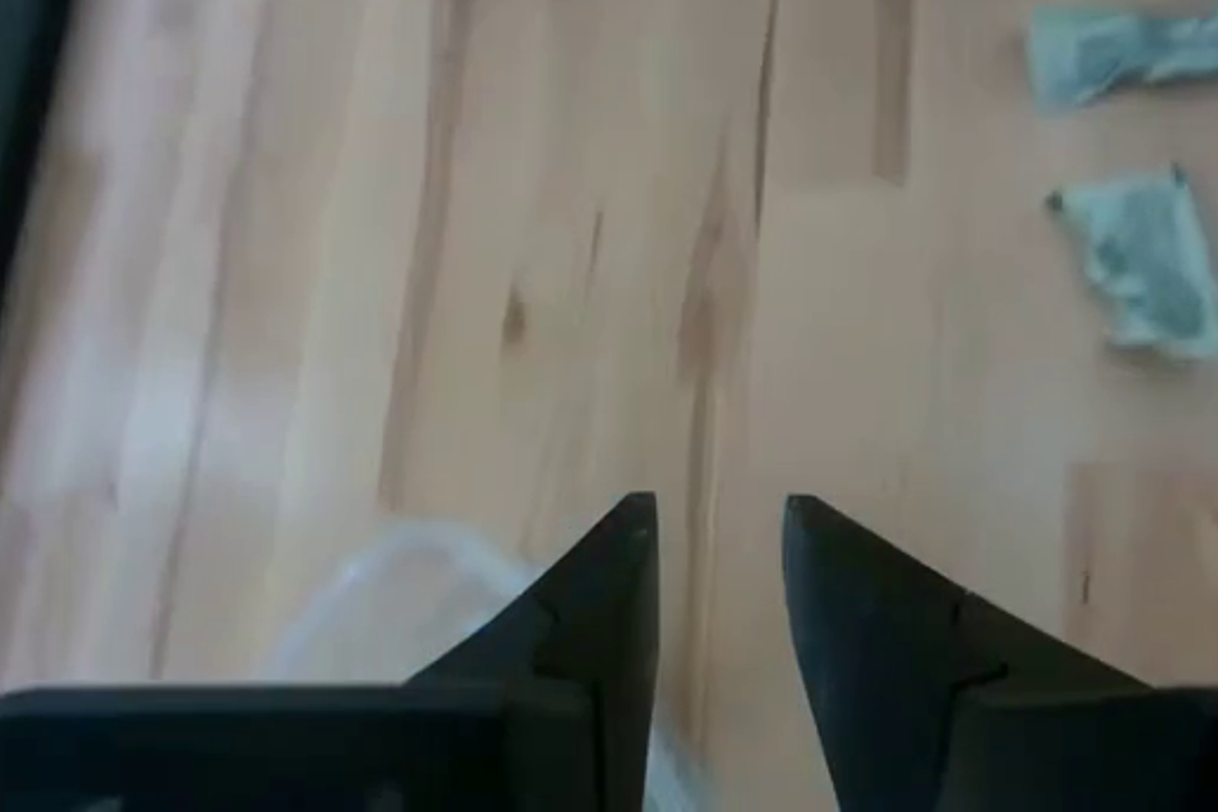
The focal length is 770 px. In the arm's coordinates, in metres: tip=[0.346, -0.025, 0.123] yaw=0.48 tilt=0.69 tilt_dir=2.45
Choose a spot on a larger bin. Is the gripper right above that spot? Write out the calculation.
Larger bin: pixel (400, 612)
Going straight down, the gripper lands at: (814, 570)
Error right in the image ≈ -0.139 m
Error up in the image ≈ -0.012 m
Image right, in the arm's axes = (cos(yaw), sin(yaw)) = (cos(0.48), sin(0.48)) = (0.887, 0.462)
Image up, in the arm's axes = (-sin(yaw), cos(yaw)) = (-0.462, 0.887)
Move = error right × image right + error up × image up = -0.139 × (0.887, 0.462) + (-0.012) × (-0.462, 0.887) = (-0.118, -0.075) m
New position = tip + move = (0.346, -0.025) + (-0.118, -0.075) = (0.228, -0.100) m
Length of the move = √((-0.118)² + (-0.075)²) = 0.140 m
Lined up (within 0.02 m)? 0.140 ≥ 0.02, so no
